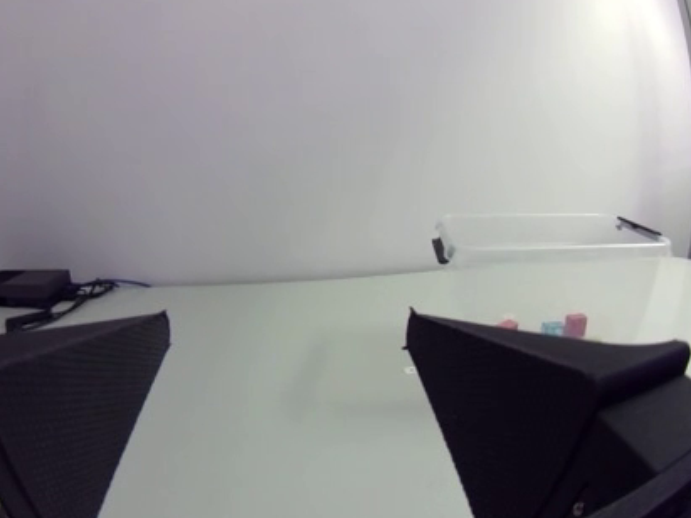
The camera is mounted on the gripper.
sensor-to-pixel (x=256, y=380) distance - 45.0cm
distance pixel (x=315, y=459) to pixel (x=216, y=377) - 19.3cm
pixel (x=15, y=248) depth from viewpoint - 70.3cm
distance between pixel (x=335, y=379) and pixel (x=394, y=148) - 50.8cm
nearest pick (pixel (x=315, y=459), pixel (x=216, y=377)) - pixel (x=315, y=459)
